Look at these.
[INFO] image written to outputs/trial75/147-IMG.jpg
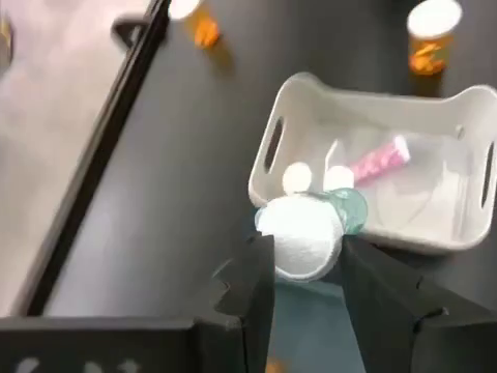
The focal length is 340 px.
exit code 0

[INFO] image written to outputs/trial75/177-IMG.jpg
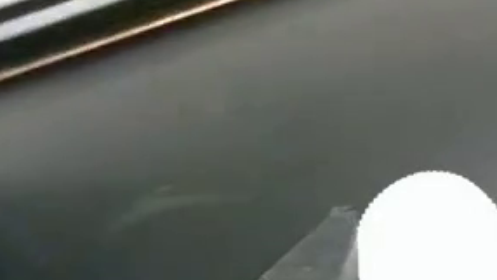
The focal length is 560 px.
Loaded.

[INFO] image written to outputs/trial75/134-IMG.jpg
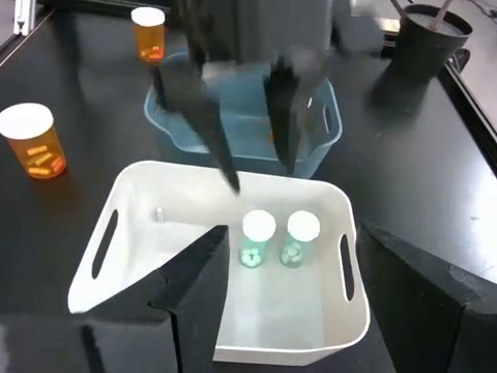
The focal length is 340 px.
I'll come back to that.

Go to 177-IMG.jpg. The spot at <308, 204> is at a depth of 19.1 centimeters.
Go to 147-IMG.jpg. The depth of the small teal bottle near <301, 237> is 10.4 centimeters.
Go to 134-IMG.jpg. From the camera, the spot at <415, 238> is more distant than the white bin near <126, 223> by 6.6 centimeters.
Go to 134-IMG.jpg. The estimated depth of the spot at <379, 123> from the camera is 48.6 centimeters.
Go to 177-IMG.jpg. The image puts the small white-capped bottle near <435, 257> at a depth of 9.4 centimeters.
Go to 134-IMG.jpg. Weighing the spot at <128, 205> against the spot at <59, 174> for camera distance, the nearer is the spot at <128, 205>.
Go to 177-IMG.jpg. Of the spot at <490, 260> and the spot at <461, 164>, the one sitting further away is the spot at <461, 164>.
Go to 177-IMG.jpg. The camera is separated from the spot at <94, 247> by 20.8 centimeters.
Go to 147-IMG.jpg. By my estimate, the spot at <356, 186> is 34.5 centimeters from the camera.
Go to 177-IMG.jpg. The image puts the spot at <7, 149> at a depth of 22.6 centimeters.
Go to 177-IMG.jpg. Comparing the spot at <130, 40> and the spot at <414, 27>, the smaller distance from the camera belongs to the spot at <414, 27>.
